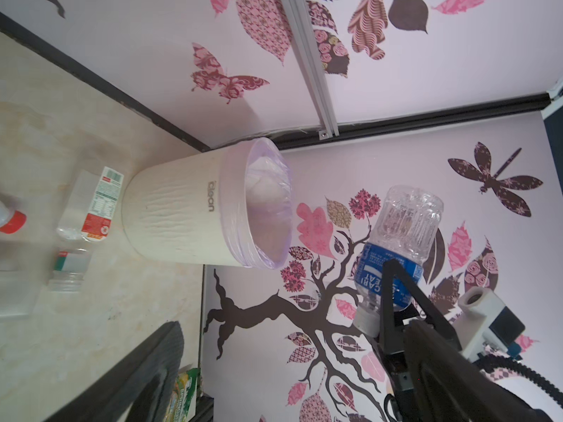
Along the viewing direction, how far away is the point at (177, 180) in cm? A rough figure will do. Reply in plain English.
Approximately 46 centimeters.
what's the real distance the point at (385, 208) to the point at (14, 311)
I need it in cm. A rough figure will do. Reply in plain English.
~52 centimeters
what is distance of the point at (24, 184) to the camera
I need it in cm. A rough figure will do. Reply in plain English.
Somewhere near 37 centimeters.
The point at (463, 56) is how far from the camera in cm? A rough figure will do. Reply in plain English.
44 centimeters.
